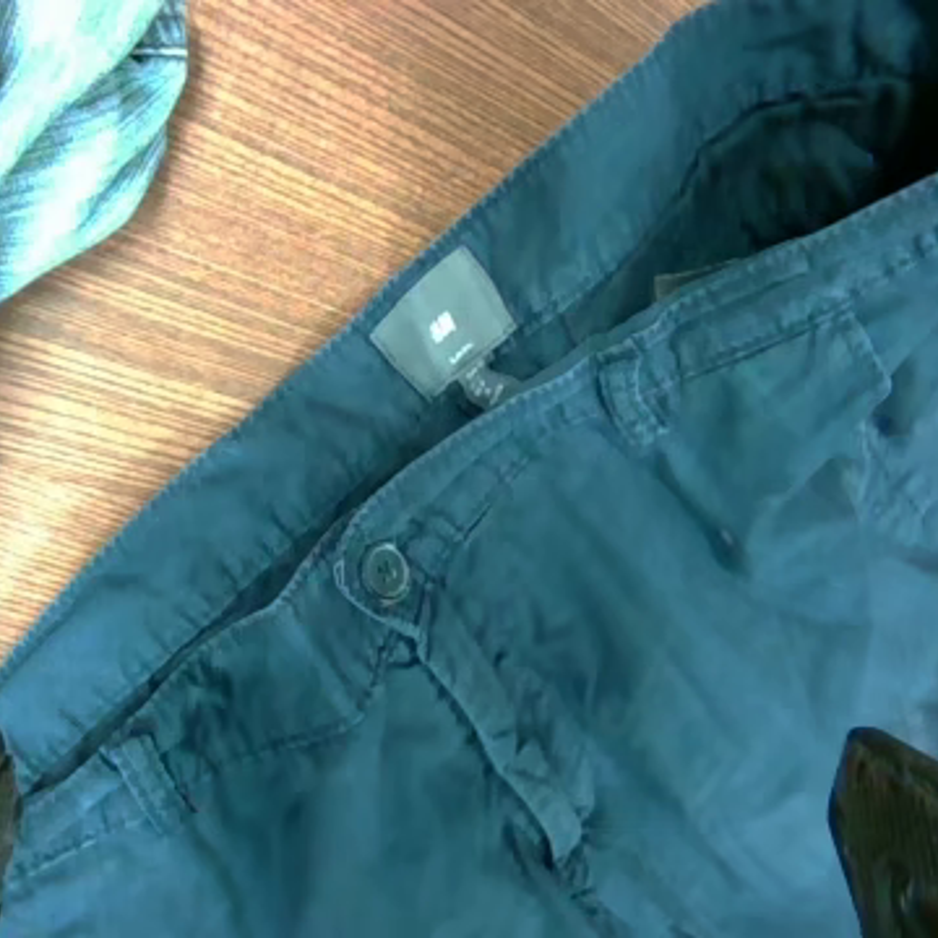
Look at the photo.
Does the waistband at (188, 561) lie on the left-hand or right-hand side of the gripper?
Left.
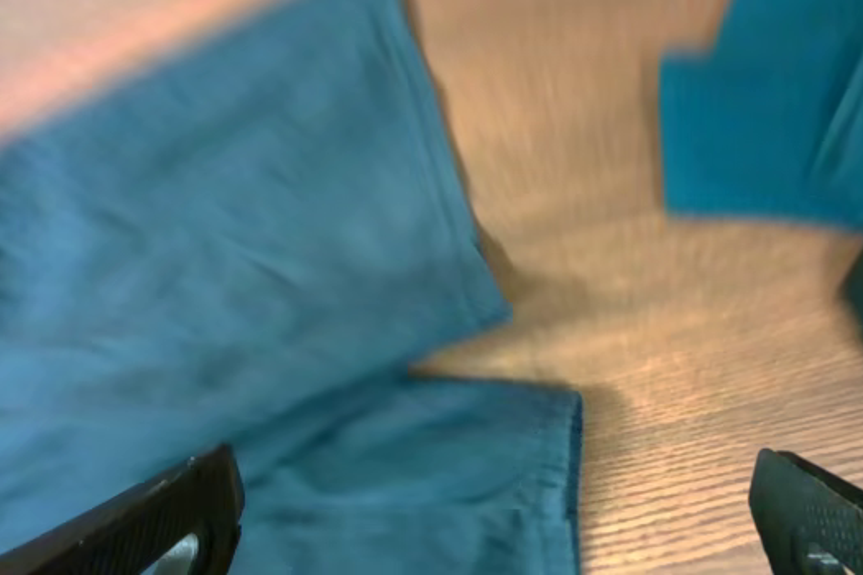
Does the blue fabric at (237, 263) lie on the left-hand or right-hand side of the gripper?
Left.
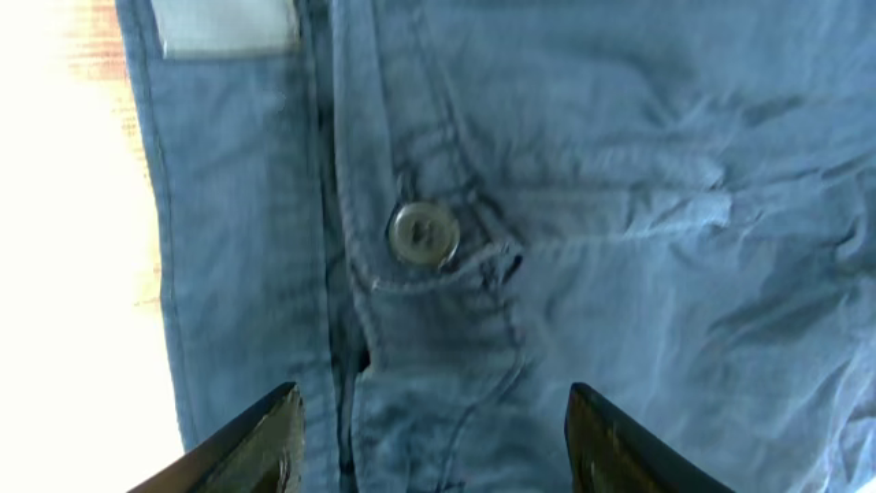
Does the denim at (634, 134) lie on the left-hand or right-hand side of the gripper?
Right.
